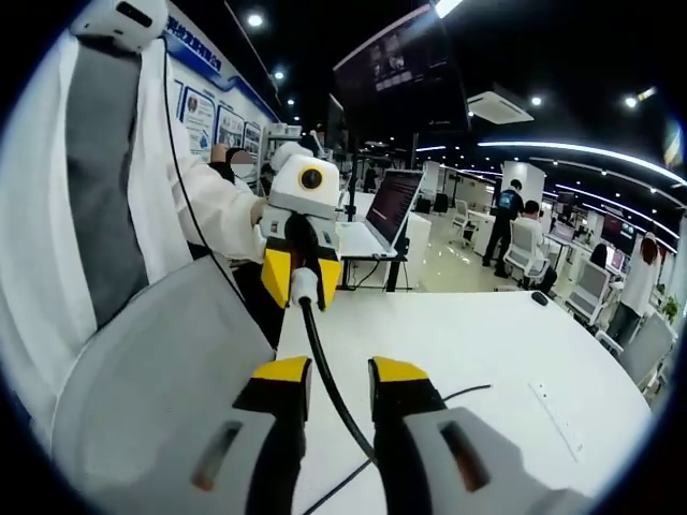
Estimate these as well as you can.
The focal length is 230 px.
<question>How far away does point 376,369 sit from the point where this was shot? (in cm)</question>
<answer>9.4</answer>
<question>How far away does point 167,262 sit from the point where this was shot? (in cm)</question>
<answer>25.2</answer>
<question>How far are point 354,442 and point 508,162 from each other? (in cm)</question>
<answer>688.1</answer>
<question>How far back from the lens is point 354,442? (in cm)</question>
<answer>26.0</answer>
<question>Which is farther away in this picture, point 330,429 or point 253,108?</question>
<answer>point 253,108</answer>
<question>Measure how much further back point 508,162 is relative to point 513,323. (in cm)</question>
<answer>399.1</answer>
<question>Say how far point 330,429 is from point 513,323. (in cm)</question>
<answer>66.1</answer>
